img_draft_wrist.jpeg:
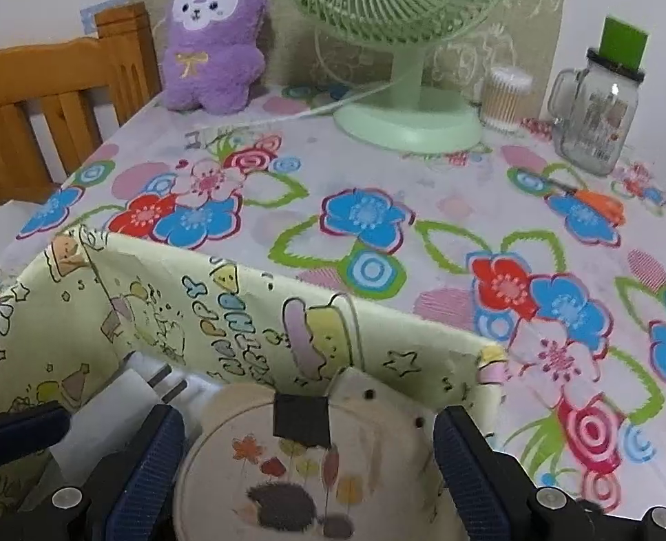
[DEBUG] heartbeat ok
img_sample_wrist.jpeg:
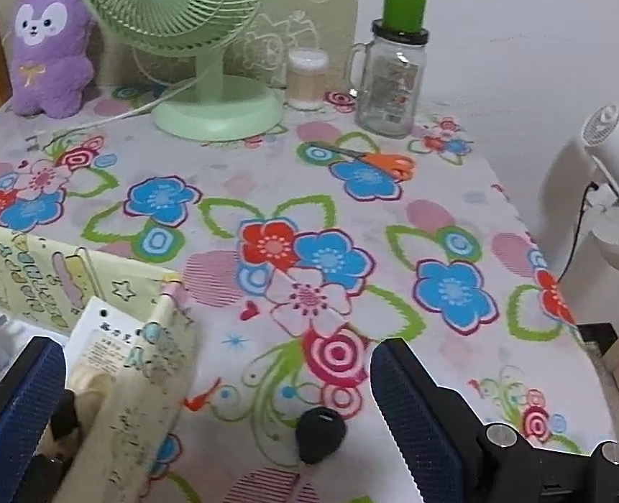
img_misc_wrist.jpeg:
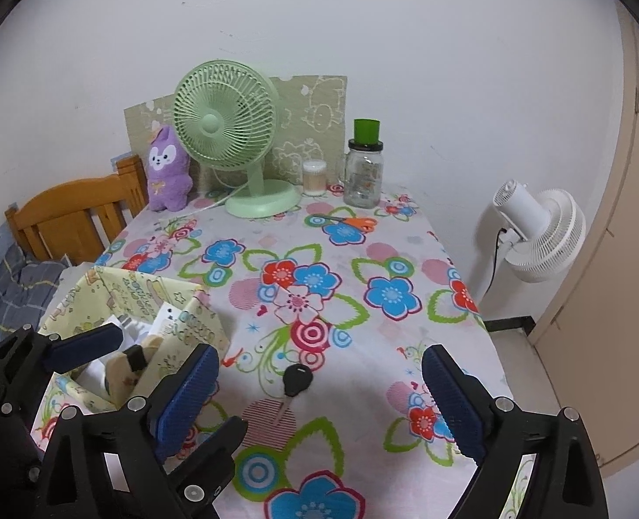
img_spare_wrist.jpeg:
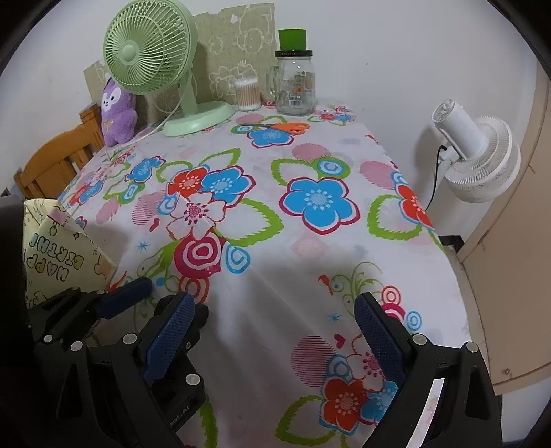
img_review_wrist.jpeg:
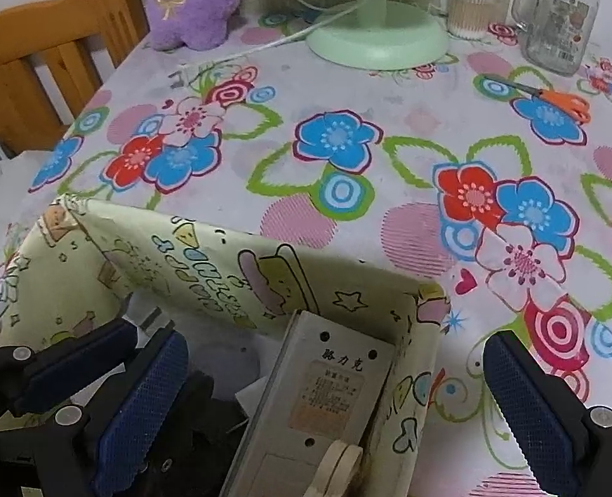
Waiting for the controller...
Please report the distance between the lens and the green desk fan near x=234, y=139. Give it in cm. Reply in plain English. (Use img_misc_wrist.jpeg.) 40.8 cm, roughly.
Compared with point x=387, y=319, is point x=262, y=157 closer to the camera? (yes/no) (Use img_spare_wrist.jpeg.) No
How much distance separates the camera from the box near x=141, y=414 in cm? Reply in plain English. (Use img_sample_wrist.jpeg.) About 18.5 cm.
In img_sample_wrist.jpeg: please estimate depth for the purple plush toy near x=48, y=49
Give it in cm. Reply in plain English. About 46.6 cm from the camera.
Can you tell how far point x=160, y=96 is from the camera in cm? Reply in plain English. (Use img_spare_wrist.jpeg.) I'd say 43.6 cm.
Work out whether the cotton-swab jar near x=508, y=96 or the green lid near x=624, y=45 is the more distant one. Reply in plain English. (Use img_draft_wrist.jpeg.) the cotton-swab jar
